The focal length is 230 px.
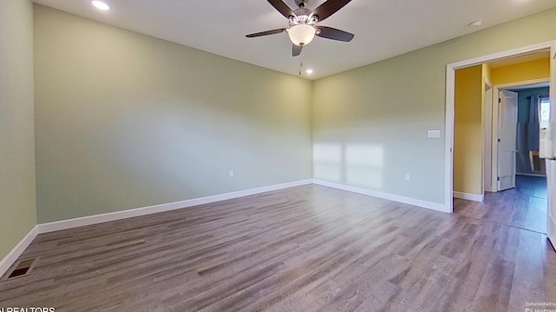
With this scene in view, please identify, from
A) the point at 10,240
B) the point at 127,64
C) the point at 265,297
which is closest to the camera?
the point at 265,297

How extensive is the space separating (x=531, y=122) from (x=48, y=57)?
10.6 metres

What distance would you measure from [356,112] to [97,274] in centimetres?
459

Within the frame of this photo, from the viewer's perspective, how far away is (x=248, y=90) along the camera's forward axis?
4.52 m

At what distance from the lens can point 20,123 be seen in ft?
7.57

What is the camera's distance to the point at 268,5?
2.54 meters

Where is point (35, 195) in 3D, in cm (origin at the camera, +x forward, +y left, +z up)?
(266, 274, -45)

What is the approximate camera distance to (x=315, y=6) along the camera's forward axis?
2.53 meters

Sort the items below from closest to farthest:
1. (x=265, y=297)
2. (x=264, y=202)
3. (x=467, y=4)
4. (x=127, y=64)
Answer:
(x=265, y=297), (x=467, y=4), (x=127, y=64), (x=264, y=202)

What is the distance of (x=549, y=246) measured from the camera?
225cm

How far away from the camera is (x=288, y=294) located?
63.5 inches

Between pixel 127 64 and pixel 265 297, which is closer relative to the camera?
pixel 265 297

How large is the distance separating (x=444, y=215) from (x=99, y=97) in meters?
4.96

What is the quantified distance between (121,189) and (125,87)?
1.40m

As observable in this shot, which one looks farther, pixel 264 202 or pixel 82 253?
pixel 264 202

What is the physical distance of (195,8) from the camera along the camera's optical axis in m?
2.64

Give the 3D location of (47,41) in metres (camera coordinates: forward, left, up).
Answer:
(2.71, 2.62, 1.31)

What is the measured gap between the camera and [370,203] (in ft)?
12.8

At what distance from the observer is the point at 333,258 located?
210cm

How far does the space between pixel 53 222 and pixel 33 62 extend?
72.0 inches

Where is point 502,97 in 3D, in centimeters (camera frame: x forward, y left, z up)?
(474, -469, 121)

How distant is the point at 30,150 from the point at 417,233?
4390mm
